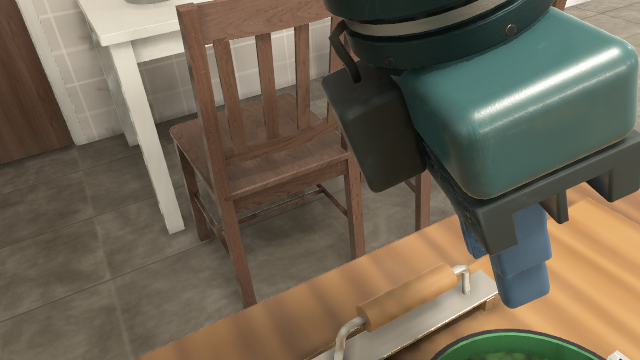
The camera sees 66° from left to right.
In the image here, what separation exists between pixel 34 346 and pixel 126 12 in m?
1.037

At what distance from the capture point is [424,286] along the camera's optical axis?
0.313 m

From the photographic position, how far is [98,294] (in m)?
1.577

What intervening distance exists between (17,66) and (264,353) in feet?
7.406

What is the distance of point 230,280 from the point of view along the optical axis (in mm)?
1590

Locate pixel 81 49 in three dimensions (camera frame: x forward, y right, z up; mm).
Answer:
(2190, -1068, 584)

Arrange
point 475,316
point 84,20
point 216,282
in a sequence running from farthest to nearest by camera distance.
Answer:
1. point 84,20
2. point 216,282
3. point 475,316

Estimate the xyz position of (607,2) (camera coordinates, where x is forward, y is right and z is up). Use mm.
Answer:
(3665, 2154, 1330)

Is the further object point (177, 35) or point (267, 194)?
point (177, 35)

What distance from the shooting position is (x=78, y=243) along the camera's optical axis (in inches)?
70.45

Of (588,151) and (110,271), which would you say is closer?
(588,151)

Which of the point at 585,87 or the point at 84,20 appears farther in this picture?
the point at 84,20

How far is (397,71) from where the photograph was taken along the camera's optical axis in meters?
0.144

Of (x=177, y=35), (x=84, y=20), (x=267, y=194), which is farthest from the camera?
(x=84, y=20)

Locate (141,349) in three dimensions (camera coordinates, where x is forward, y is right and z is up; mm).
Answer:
(1393, -508, -483)

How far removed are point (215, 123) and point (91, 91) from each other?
4.994 feet

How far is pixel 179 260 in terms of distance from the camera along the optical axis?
1.682 metres

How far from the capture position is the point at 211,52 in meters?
2.487

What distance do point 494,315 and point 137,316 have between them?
1.364 m

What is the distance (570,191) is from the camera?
1.583 ft

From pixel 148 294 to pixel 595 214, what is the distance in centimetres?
141.8

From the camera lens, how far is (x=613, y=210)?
17.94 inches

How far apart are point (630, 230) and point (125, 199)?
1901 mm
